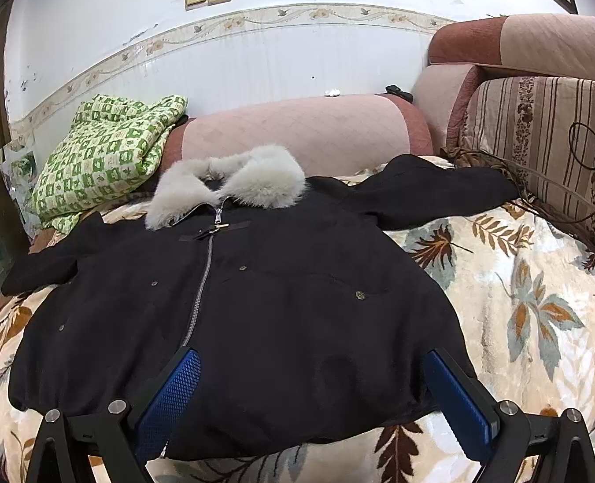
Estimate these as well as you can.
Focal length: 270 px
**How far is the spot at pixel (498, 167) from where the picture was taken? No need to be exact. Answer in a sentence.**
Measured from the camera, the spot at pixel (498, 167) is 20 inches away.

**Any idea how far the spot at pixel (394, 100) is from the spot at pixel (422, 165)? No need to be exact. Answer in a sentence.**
The estimated distance from the spot at pixel (422, 165) to the spot at pixel (394, 100) is 17 inches.

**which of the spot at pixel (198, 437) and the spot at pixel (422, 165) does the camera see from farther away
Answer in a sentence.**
Between the spot at pixel (198, 437) and the spot at pixel (422, 165), the one lying at greater depth is the spot at pixel (422, 165).

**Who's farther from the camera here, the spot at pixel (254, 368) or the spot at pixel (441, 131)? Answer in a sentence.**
Between the spot at pixel (441, 131) and the spot at pixel (254, 368), the one that lies farther from the camera is the spot at pixel (441, 131).

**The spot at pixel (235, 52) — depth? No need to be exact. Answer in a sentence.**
The range from the camera to the spot at pixel (235, 52) is 30 inches.

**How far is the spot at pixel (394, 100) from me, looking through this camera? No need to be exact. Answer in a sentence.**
The camera is separated from the spot at pixel (394, 100) by 29 inches.

